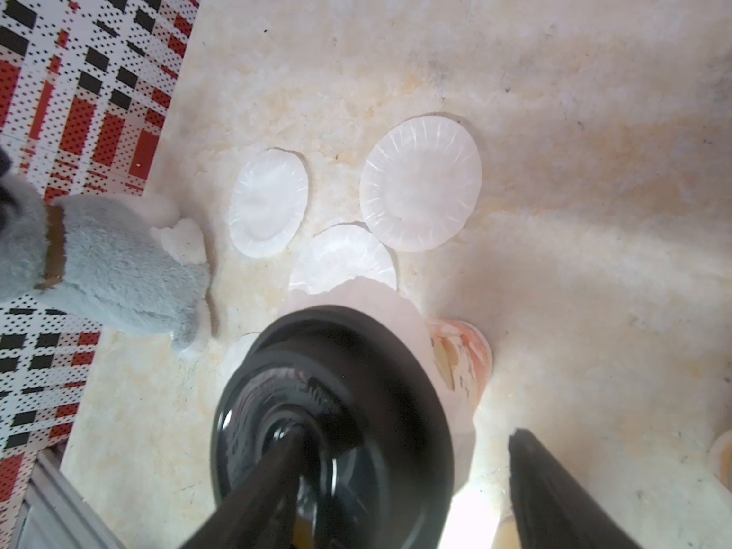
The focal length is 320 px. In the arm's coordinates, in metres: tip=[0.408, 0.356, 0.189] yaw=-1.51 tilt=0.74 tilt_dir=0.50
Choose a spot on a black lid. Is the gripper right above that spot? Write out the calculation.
Black lid: at (334, 418)
Going straight down, the gripper lands at: (404, 461)
Gap right in the image ≈ -0.014 m
Gap up in the image ≈ 0.014 m
Image right, in the arm's axes = (cos(yaw), sin(yaw)) = (cos(-1.51), sin(-1.51)) = (0.061, -0.998)
Image up, in the arm's axes = (-sin(yaw), cos(yaw)) = (0.998, 0.061)
Move = gap right · image right + gap up · image up = -0.014 · (0.061, -0.998) + 0.014 · (0.998, 0.061) = (0.013, 0.015) m
Goal = tip + move = (0.408, 0.356) + (0.013, 0.015) = (0.421, 0.371) m
Distance to move = √(0.013² + 0.015²) = 0.01985 m
Lined up (within 0.02 m)? 0.01985 < 0.02, so yes
